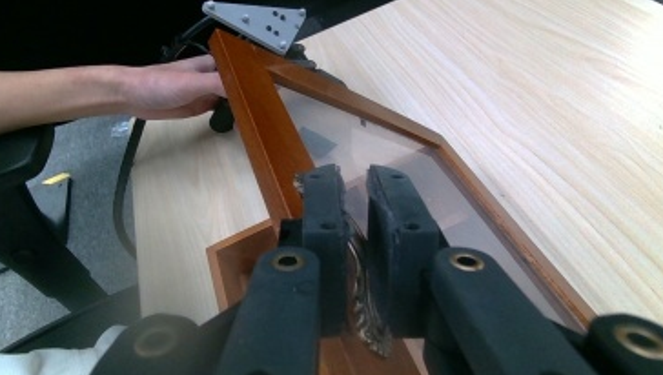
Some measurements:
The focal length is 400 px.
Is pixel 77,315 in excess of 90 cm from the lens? nope
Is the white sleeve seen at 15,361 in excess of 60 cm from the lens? nope
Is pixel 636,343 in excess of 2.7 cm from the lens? yep
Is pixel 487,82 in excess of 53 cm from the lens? nope
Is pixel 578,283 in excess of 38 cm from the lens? nope
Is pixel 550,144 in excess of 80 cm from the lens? nope
